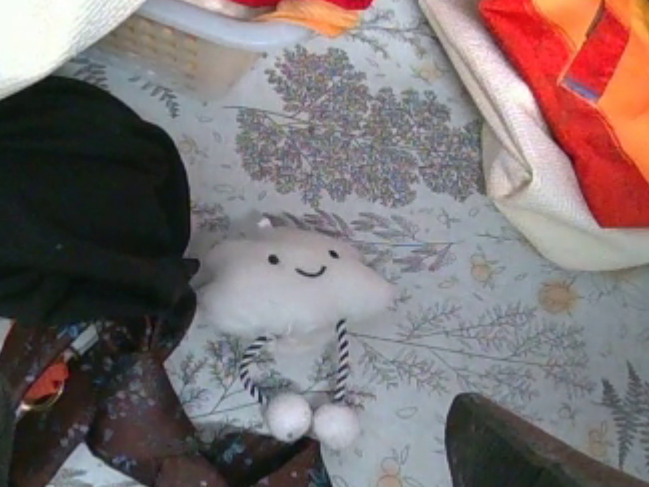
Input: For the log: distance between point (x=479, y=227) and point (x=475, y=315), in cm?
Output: ~5 cm
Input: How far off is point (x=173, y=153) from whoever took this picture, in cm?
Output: ~37 cm
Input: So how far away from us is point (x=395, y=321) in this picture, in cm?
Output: ~41 cm
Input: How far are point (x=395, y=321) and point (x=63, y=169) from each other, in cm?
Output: ~18 cm
